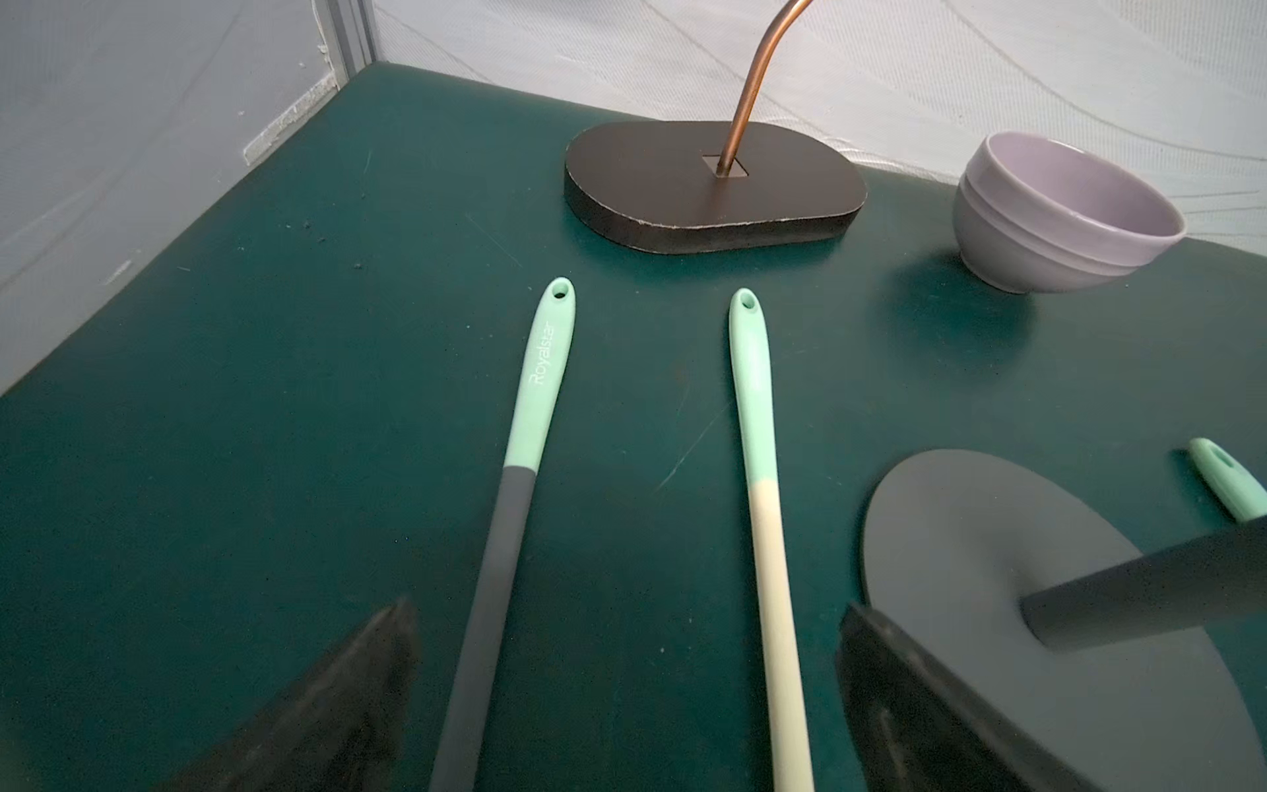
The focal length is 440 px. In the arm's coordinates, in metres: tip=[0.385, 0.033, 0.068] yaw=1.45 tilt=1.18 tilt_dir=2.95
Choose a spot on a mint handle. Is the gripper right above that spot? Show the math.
Mint handle: at (541, 385)
Spot straight below the gripper: (598, 680)
Offset right in the picture ~ -0.030 m
Offset up in the picture ~ 0.097 m
Picture right, in the arm's axes = (cos(yaw), sin(yaw)) = (cos(1.45), sin(1.45)) = (0.121, 0.993)
Picture up, in the arm's axes = (-sin(yaw), cos(yaw)) = (-0.993, 0.121)
Move = offset right * picture right + offset up * picture up = -0.030 * (0.121, 0.993) + 0.097 * (-0.993, 0.121) = (-0.100, -0.018) m
Target = tip + move = (0.385, 0.033) + (-0.100, -0.018) = (0.285, 0.015) m
Distance to move = sqrt((-0.100)**2 + (-0.018)**2) = 0.102 m
Lined up (within 0.02 m)? 0.102 >= 0.02, so no
